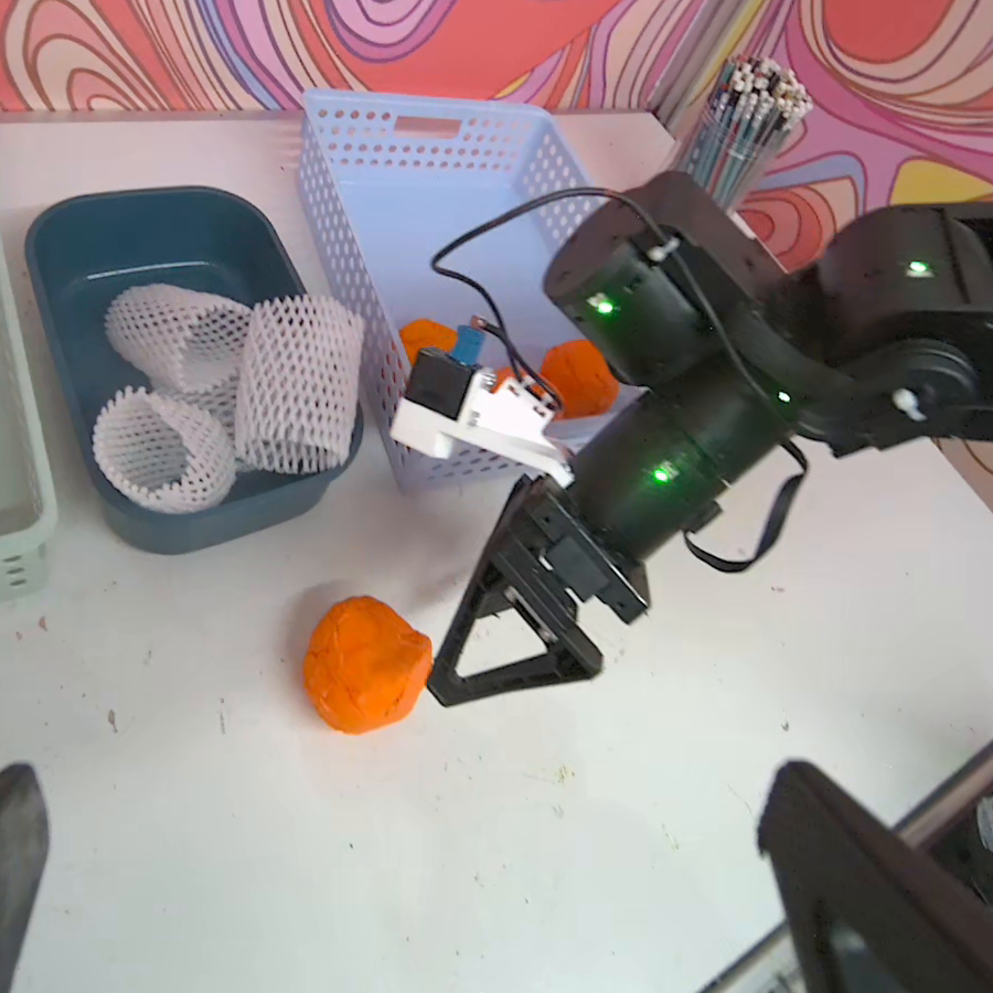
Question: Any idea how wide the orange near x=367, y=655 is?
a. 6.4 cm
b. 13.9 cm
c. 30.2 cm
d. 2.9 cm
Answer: a

